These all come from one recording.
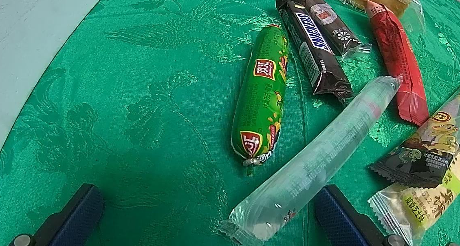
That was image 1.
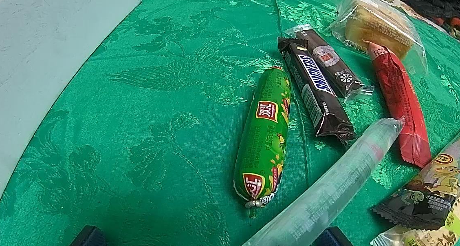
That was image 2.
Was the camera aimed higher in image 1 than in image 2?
No
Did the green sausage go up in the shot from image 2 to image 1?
Yes
